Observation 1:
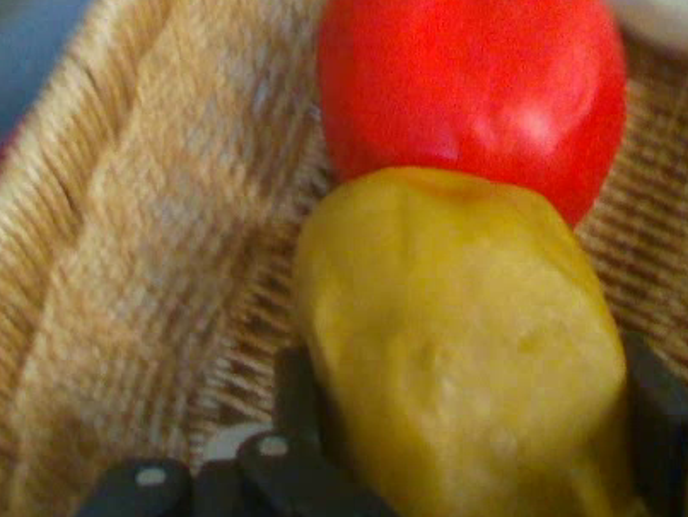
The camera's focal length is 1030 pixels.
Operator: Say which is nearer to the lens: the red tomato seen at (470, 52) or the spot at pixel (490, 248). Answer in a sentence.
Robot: The red tomato seen at (470, 52) and the spot at pixel (490, 248) differ in depth, and the closer of them is the spot at pixel (490, 248).
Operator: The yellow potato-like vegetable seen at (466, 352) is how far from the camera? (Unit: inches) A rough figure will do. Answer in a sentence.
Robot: The estimated depth of the yellow potato-like vegetable seen at (466, 352) from the camera is 6 inches.
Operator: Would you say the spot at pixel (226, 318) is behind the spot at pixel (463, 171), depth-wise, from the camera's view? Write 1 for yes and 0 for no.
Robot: 1
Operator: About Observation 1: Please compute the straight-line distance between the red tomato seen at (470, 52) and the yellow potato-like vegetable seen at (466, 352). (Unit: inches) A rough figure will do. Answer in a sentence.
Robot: In the real scene, the red tomato seen at (470, 52) and the yellow potato-like vegetable seen at (466, 352) are separated by 3 inches, point to point.
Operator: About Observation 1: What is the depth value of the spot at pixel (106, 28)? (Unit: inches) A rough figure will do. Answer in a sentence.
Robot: The distance from the camera to the spot at pixel (106, 28) is 8 inches.
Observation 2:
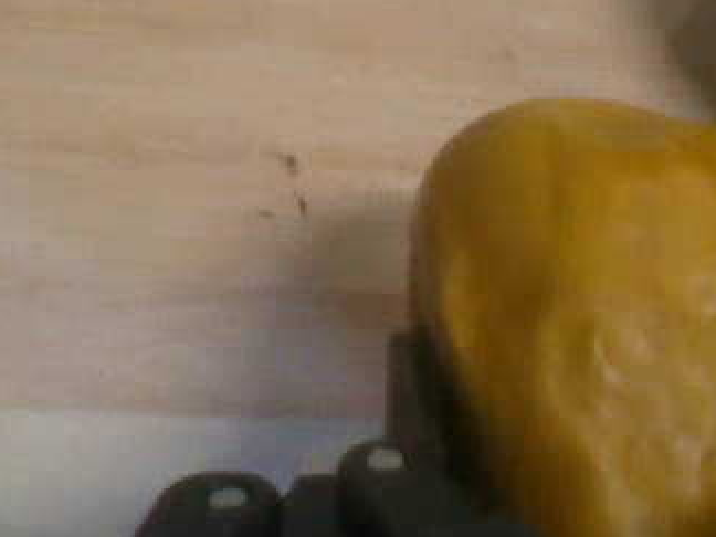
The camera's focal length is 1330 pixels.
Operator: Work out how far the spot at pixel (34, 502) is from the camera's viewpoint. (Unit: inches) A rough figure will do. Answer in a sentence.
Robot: In camera coordinates, the spot at pixel (34, 502) has a depth of 10 inches.
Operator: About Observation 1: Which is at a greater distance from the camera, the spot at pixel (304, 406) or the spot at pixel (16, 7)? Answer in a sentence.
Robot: Measured from the camera, the farther of the spot at pixel (304, 406) and the spot at pixel (16, 7) is the spot at pixel (16, 7).
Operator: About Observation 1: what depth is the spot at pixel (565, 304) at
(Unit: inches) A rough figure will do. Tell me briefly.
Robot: The spot at pixel (565, 304) sits 7 inches from the camera.
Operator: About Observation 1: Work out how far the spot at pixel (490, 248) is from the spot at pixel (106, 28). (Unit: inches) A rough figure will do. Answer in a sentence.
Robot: The estimated distance from the spot at pixel (106, 28) to the spot at pixel (490, 248) is 4 inches.
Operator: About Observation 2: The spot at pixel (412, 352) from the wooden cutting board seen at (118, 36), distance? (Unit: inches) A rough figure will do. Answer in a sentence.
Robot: The direct distance between the spot at pixel (412, 352) and the wooden cutting board seen at (118, 36) works out to 4 inches.
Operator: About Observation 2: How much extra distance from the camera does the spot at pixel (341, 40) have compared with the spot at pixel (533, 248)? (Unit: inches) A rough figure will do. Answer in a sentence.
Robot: Depth-wise, the spot at pixel (341, 40) exceeds the spot at pixel (533, 248) by 4 inches.
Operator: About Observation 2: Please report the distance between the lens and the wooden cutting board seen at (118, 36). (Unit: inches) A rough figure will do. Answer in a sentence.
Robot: Relative to the camera, the wooden cutting board seen at (118, 36) sits at a depth of 10 inches.
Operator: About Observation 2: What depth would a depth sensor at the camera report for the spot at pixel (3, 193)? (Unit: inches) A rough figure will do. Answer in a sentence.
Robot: Measured from the camera, the spot at pixel (3, 193) is 10 inches away.
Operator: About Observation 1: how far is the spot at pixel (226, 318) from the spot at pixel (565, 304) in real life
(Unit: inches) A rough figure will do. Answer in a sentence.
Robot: The straight-line distance between the spot at pixel (565, 304) and the spot at pixel (226, 318) is 5 inches.
